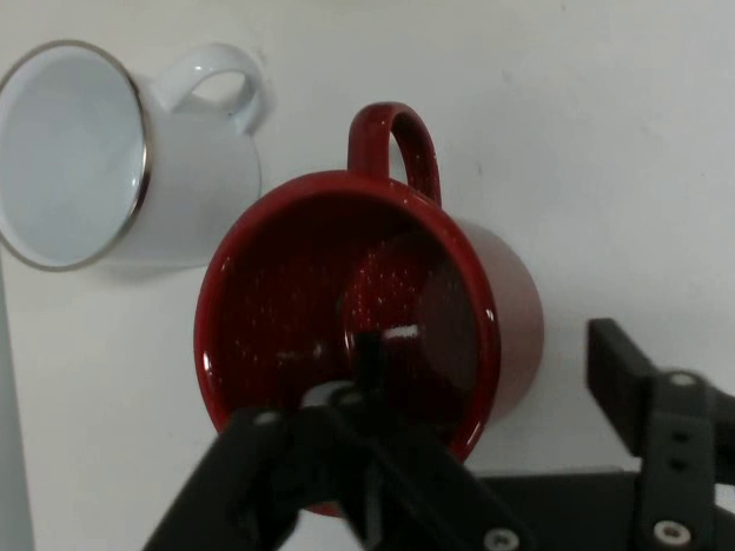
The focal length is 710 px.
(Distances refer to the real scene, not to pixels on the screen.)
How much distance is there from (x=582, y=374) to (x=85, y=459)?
264mm

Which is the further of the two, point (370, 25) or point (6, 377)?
point (6, 377)

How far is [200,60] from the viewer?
27.4 cm

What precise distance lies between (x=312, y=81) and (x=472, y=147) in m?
0.085

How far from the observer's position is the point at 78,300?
1.279 ft

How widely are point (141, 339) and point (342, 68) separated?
6.74 inches

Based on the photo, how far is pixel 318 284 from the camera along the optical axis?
255 mm

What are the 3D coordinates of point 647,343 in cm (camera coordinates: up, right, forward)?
(-2.5, 10.5, 26.9)

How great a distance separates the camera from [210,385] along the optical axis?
21.6 cm

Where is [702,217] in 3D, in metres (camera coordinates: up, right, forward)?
(0.021, 0.123, 0.263)

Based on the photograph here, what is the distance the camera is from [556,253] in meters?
0.284

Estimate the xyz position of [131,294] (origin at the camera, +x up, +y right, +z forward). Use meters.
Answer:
(-0.010, -0.123, 0.374)

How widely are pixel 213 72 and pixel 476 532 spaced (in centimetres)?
22.9

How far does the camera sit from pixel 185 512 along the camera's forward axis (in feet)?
0.363

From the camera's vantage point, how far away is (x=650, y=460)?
0.109 meters

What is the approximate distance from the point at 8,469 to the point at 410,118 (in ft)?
1.157

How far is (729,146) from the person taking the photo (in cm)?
26.0

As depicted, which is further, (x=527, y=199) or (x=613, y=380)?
(x=527, y=199)

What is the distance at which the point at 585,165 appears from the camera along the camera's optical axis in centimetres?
28.1

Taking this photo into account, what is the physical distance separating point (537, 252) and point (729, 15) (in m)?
0.110

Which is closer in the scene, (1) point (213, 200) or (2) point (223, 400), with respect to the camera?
(2) point (223, 400)

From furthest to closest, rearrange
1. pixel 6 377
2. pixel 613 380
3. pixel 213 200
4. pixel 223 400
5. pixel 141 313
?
pixel 6 377 → pixel 141 313 → pixel 213 200 → pixel 223 400 → pixel 613 380

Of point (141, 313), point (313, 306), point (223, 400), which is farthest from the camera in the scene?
point (141, 313)
